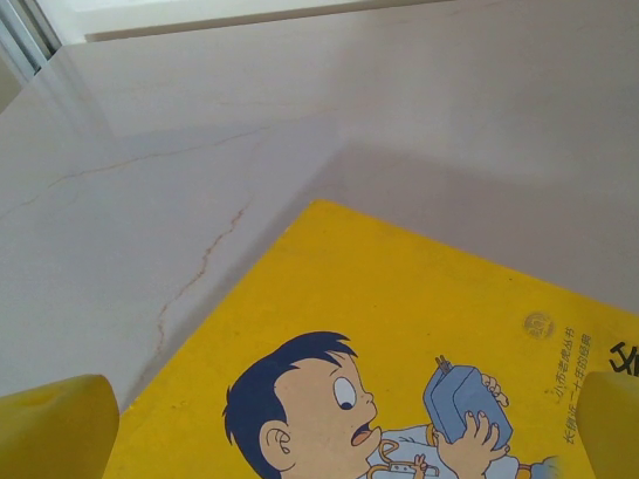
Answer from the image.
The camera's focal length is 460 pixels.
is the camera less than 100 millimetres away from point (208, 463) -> no
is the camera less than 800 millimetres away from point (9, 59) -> yes
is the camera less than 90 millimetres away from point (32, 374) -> no
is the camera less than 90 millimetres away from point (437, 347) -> no
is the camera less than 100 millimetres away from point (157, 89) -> no
